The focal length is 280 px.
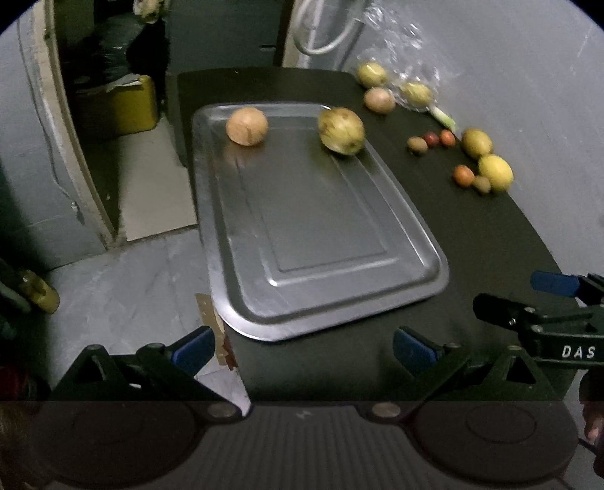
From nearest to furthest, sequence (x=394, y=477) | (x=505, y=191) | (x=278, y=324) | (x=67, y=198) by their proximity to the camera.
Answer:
(x=394, y=477) < (x=278, y=324) < (x=505, y=191) < (x=67, y=198)

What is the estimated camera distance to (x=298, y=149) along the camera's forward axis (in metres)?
0.312

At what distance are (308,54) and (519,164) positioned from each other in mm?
568

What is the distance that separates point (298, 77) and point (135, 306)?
924 mm

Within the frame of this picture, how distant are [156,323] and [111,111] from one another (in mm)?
1270

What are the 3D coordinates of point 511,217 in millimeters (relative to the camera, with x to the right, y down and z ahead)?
(328, -71, 350)

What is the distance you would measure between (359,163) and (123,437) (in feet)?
1.100

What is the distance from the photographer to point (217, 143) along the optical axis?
29.2cm

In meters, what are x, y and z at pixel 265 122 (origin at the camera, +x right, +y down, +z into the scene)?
(-0.043, -0.157, 0.284)

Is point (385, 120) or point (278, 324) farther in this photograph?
point (385, 120)

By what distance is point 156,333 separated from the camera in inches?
34.26

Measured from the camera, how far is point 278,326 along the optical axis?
17.8 cm

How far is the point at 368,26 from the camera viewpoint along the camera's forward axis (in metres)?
0.543

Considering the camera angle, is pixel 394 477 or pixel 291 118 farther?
pixel 291 118

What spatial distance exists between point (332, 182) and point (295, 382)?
20.4 centimetres

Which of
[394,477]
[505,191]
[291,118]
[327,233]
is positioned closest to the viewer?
[394,477]

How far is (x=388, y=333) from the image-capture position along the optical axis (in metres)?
0.208

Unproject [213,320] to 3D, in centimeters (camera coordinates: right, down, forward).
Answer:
(-22.4, 14.5, 65.4)

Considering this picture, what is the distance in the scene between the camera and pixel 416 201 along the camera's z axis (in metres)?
0.305

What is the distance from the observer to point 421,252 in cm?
25.6

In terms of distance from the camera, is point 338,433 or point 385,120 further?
point 385,120

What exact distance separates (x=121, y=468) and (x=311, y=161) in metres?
0.314

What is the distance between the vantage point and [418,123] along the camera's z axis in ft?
1.440
